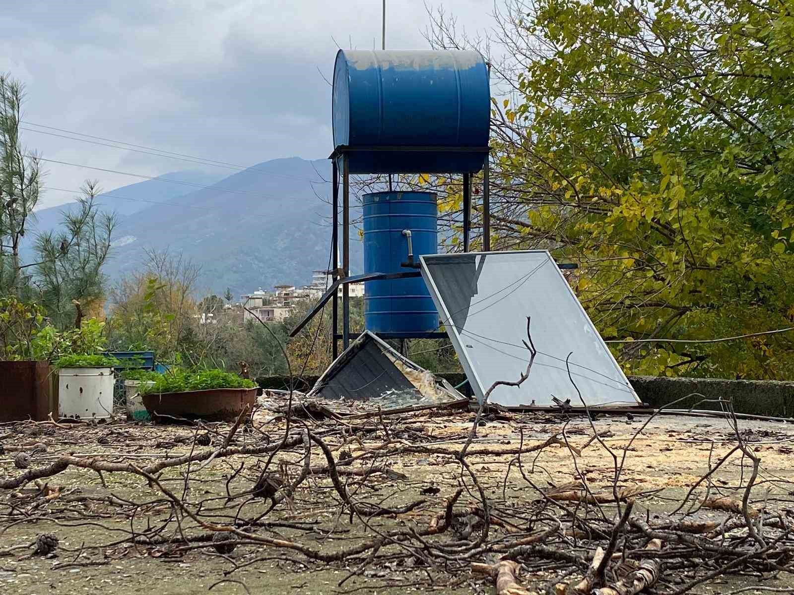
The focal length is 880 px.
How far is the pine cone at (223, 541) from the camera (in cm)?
258.8
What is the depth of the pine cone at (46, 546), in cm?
261.5
